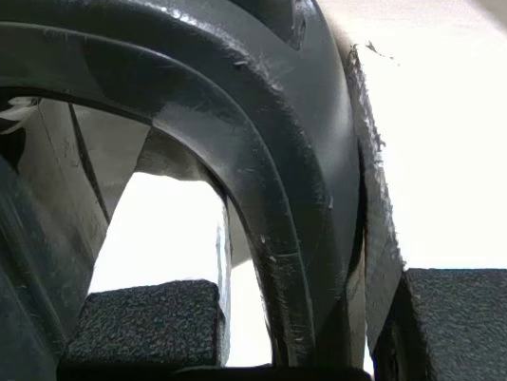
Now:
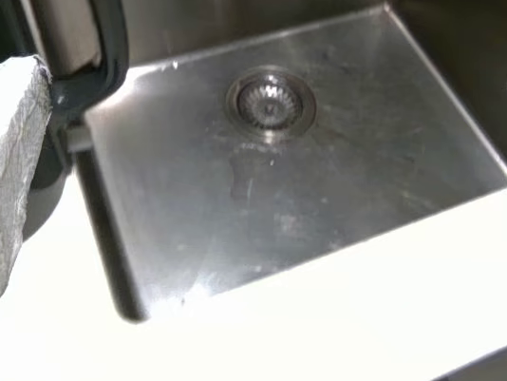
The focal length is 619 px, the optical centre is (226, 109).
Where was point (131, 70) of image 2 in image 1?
out of view
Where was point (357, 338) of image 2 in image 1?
out of view
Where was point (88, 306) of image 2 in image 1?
out of view
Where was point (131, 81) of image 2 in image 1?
out of view
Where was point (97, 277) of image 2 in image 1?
out of view
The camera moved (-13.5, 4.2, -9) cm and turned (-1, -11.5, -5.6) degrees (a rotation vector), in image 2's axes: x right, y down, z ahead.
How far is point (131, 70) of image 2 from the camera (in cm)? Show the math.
Same point in image 1: out of view, so can't triangulate
Depth by eye ≈ 81.2 cm
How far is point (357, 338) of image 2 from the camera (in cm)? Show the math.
Same point in image 1: out of view, so can't triangulate
Depth by eye ≈ 40.9 cm
